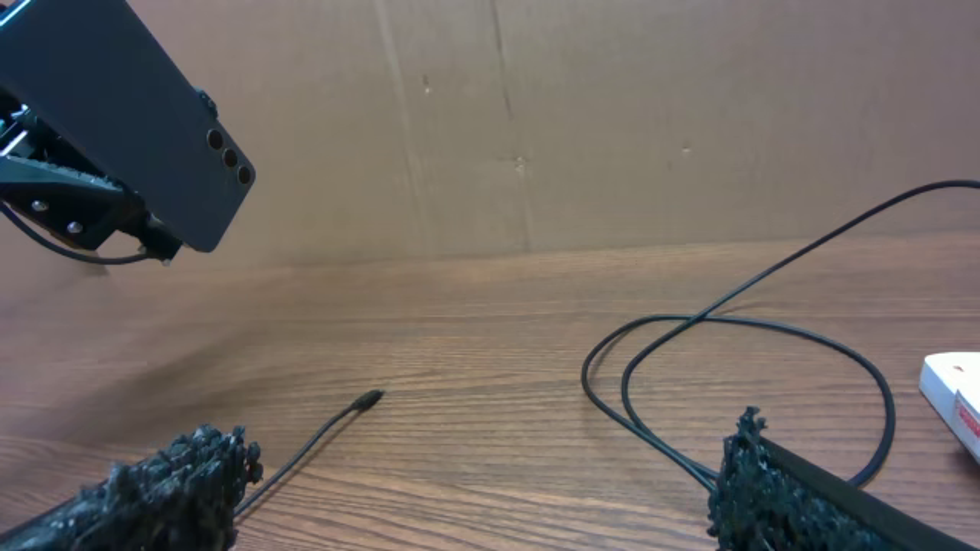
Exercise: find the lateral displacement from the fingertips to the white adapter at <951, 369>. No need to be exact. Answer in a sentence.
Laterally, the white adapter at <951, 369> lies away from the gripper tips by 29 centimeters right.
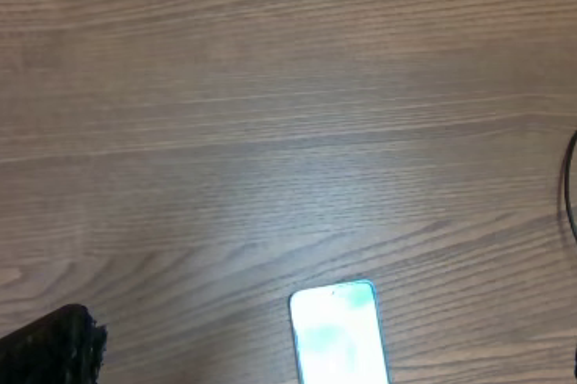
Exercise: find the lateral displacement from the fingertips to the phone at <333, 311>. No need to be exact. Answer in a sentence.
Laterally, the phone at <333, 311> lies away from the gripper tips by 1 centimeter left.
